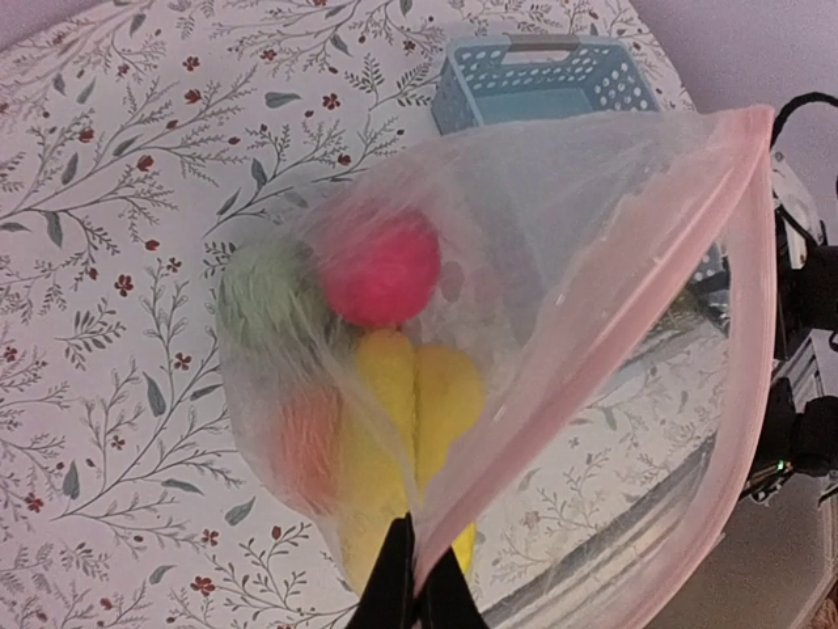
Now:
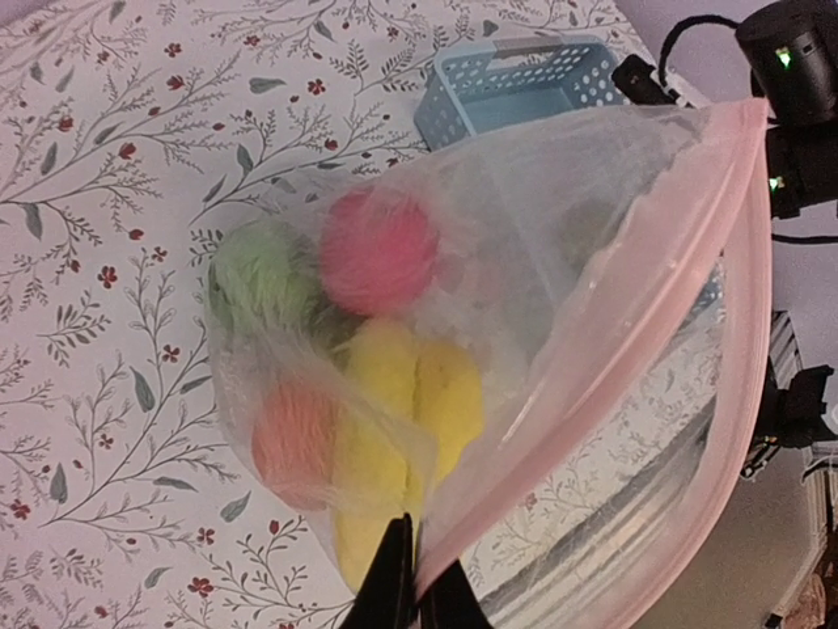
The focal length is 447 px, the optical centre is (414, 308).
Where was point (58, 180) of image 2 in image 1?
[78, 189]
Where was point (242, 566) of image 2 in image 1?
[244, 568]
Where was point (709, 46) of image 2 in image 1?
[732, 58]
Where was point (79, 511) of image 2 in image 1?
[89, 507]
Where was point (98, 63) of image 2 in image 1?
[119, 76]
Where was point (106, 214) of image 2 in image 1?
[124, 224]
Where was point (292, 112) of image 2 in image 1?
[307, 126]
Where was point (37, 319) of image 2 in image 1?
[55, 323]
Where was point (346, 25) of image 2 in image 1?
[362, 39]
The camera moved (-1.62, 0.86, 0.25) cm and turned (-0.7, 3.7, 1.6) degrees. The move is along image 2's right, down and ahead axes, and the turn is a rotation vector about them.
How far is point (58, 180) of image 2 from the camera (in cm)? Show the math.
In image 1: (78, 189)
Lens distortion: too large to triangulate
Depth: about 27.5 cm
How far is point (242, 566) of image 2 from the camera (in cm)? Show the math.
In image 1: (244, 568)
Lens distortion: too large to triangulate
Depth: about 28.6 cm
